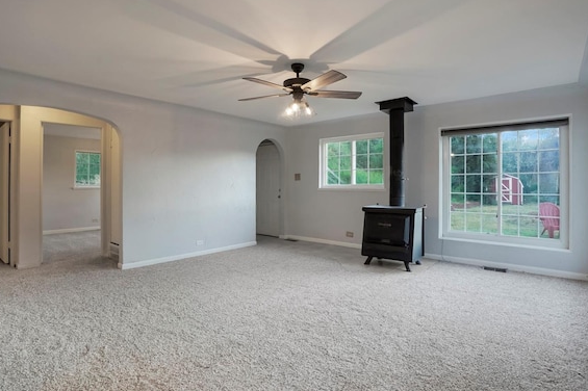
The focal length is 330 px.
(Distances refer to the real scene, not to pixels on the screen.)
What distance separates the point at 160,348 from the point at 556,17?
377 cm

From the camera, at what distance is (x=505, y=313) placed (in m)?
3.07

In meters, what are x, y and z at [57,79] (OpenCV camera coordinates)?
(-2.78, -1.37, 3.75)

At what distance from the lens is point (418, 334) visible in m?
2.62

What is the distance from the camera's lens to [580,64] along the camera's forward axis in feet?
11.4

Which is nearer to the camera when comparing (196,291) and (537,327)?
(537,327)

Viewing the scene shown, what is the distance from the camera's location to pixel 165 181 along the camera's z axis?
195 inches

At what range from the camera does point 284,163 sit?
7060mm

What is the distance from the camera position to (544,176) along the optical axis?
4.48 m

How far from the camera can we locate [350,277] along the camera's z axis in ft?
13.8

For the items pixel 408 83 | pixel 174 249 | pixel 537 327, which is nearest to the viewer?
pixel 537 327

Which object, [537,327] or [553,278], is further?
[553,278]

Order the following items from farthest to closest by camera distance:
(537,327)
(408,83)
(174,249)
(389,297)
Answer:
(174,249), (408,83), (389,297), (537,327)

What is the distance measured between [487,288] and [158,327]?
11.3 feet

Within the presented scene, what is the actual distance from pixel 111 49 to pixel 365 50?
2339 millimetres

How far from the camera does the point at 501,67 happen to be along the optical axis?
11.5 feet

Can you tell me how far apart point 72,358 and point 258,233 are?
563cm

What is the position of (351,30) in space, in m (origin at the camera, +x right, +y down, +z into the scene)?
(0.46, -1.32, 2.61)

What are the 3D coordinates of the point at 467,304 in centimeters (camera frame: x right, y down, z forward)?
(169, 105, 329)

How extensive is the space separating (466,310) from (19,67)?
200 inches

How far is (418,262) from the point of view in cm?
491

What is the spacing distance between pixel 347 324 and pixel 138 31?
9.69ft

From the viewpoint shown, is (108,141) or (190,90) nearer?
(190,90)
